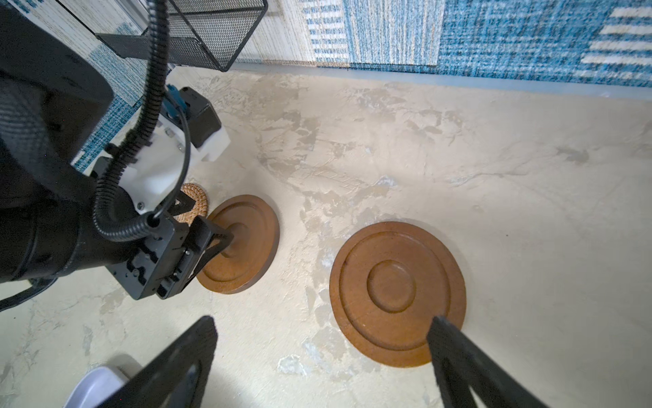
Q: Which is the more faraway one, the spot at pixel 525,55 or the spot at pixel 514,302?
[A] the spot at pixel 514,302 [B] the spot at pixel 525,55
A: B
Q: Need the farther of the spot at pixel 592,27 and the spot at pixel 257,127 from the camera.
[A] the spot at pixel 257,127 [B] the spot at pixel 592,27
A: A
Q: Give me the range from the camera to the spot at pixel 449,133.
[A] 9.9 in [B] 5.9 in
A: A
Q: the spot at pixel 237,139 further than 8.4 in from cam
[A] Yes [B] No
A: A
Q: Camera-to-spot at pixel 446,330 range?
[A] 6.4 in [B] 3.3 in
A: B
Q: Estimate the true distance between the spot at pixel 449,133 and the spot at pixel 514,302.
[A] 6.4 in [B] 20.3 in [C] 36.1 in [D] 11.4 in
A: A
